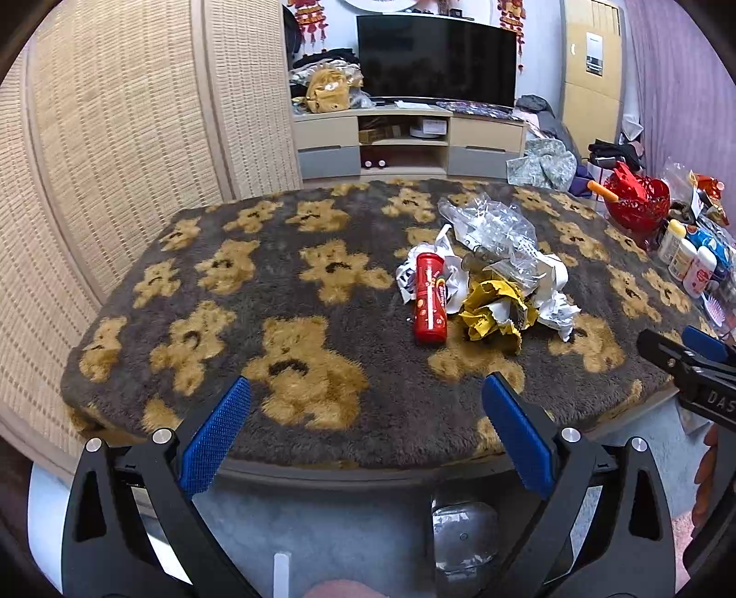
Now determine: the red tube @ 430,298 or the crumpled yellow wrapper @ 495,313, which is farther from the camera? red tube
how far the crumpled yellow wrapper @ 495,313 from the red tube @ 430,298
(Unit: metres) 0.068
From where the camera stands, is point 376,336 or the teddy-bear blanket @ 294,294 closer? point 376,336
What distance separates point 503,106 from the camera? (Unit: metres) 1.470
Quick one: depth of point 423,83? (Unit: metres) 1.420
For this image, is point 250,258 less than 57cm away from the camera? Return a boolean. True
